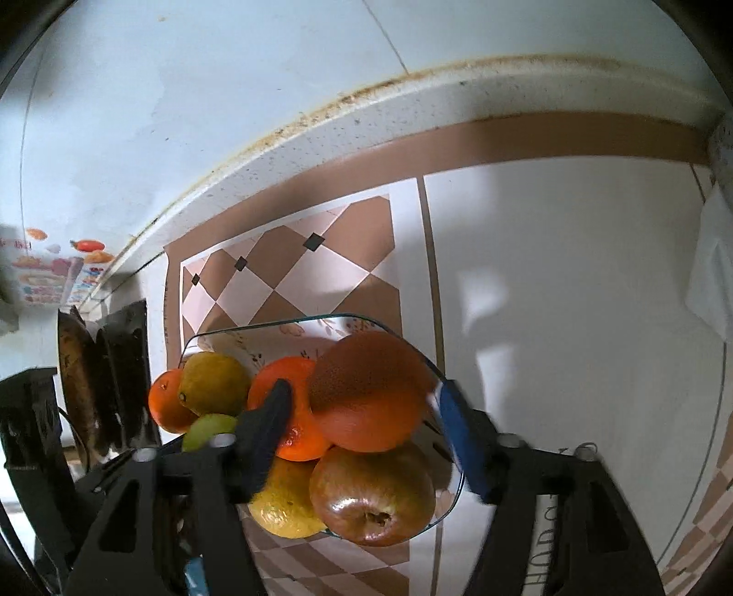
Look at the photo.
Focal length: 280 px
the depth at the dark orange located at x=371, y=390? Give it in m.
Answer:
The depth is 0.104m.
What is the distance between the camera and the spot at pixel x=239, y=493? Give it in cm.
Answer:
That's 6.1cm.
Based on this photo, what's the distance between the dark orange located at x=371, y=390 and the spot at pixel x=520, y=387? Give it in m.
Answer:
My estimate is 0.093m.
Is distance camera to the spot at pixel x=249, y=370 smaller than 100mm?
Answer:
no
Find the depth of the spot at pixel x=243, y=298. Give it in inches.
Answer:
It's about 9.2in away.
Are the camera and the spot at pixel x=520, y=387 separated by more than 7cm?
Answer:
yes
